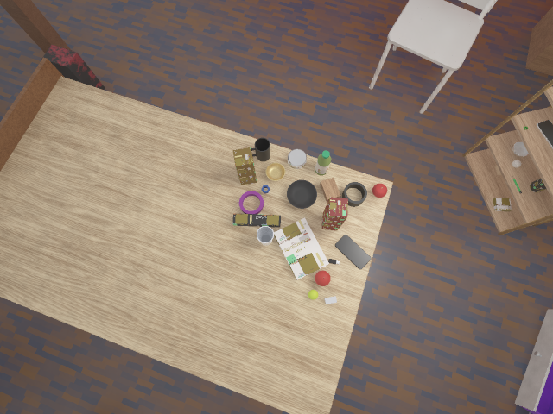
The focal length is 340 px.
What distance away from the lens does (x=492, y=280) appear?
1.972 metres

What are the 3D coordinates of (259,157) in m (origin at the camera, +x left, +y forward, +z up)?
(0.074, 1.480, 0.218)

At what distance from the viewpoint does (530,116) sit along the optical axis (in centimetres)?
174.7

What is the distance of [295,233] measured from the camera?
1395 mm

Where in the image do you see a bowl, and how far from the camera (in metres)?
(301, 194), 1.466 metres

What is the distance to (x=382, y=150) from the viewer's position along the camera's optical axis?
2.217 meters

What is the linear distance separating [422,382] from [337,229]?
108.9 cm

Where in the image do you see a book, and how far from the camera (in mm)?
(301, 248), 1376 mm

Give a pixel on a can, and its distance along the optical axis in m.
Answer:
(296, 159), 1.480 m

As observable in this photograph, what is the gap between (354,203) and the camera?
1407 millimetres

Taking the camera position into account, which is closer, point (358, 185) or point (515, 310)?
point (358, 185)

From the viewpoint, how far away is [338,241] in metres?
1.403

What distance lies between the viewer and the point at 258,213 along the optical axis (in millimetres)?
1447

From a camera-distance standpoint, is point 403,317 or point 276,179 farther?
point 403,317

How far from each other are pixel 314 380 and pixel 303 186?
2.519 feet

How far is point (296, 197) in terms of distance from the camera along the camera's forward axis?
1463 mm

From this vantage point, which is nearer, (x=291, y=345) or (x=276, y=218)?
(x=291, y=345)

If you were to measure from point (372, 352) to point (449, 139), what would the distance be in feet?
4.740

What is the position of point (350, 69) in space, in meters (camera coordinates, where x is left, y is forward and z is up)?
(-0.525, 2.400, 0.979)

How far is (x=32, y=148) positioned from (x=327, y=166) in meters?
1.338
